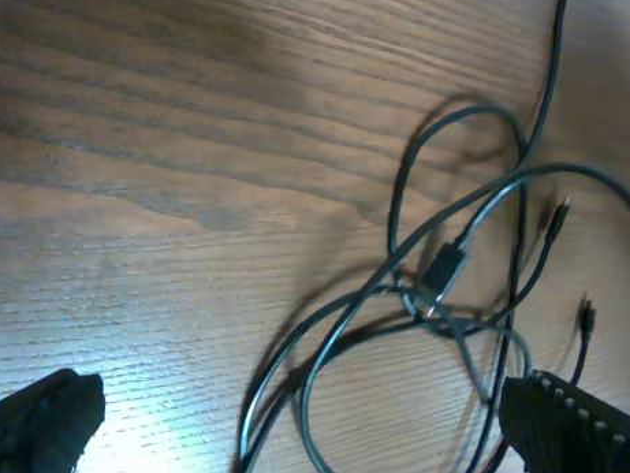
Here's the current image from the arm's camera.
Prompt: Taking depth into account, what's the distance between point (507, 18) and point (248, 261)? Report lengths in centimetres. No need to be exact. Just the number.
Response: 22

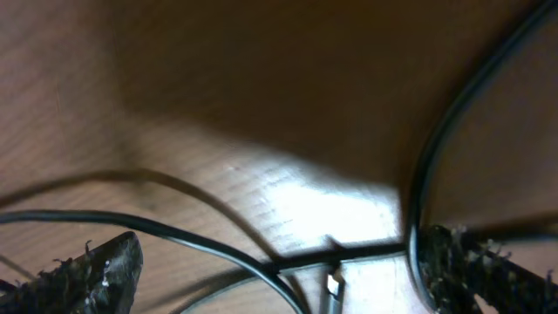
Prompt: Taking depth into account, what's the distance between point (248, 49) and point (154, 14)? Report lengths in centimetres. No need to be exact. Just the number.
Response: 3

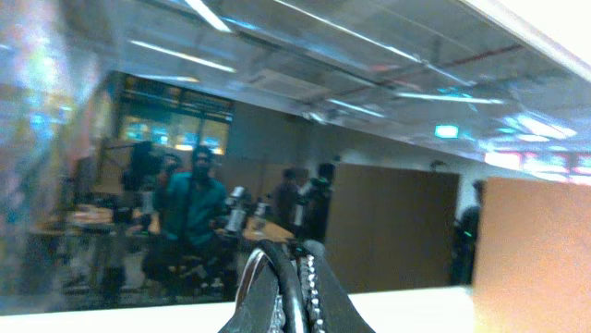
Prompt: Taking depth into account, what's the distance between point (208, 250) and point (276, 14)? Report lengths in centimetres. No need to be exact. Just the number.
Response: 164

